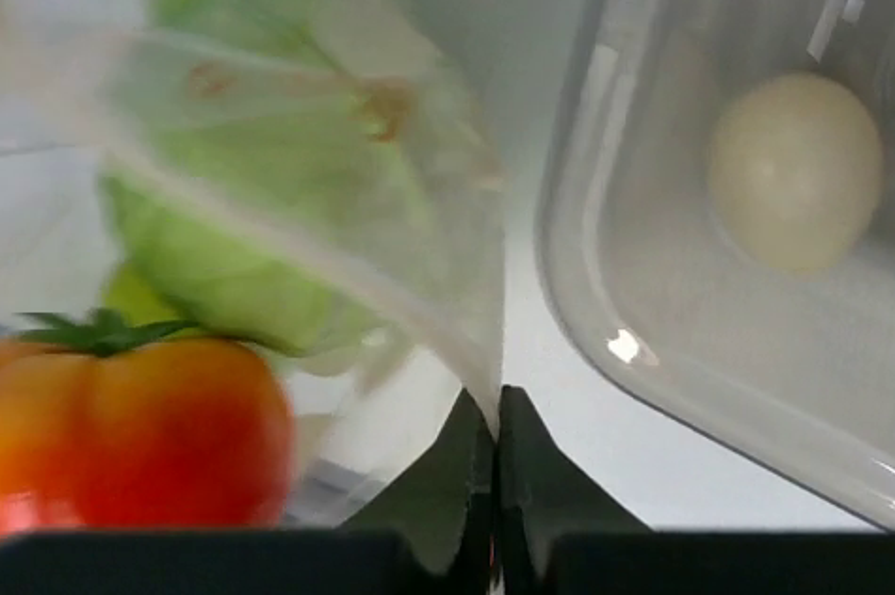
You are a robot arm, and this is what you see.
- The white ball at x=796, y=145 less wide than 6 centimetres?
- yes
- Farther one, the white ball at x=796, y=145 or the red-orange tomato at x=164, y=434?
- the white ball
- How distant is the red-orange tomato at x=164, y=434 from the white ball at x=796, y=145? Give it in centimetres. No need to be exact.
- 18 centimetres
